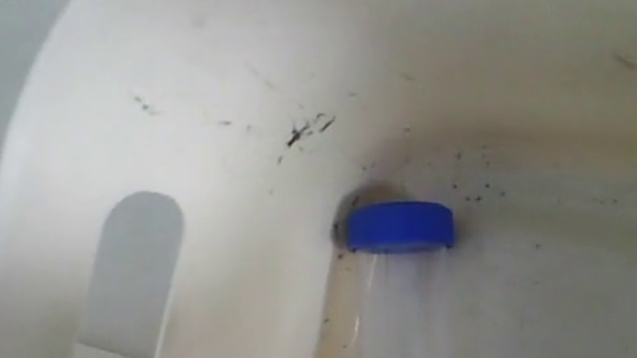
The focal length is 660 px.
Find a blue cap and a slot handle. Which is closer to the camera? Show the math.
Blue cap: at (397, 226), depth ≈ 20.8 cm
Slot handle: at (116, 341), depth ≈ 31.3 cm
Depths: 20.8 < 31.3
Answer: blue cap
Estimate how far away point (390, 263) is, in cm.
23.1
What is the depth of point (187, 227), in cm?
17.0
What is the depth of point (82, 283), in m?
0.150
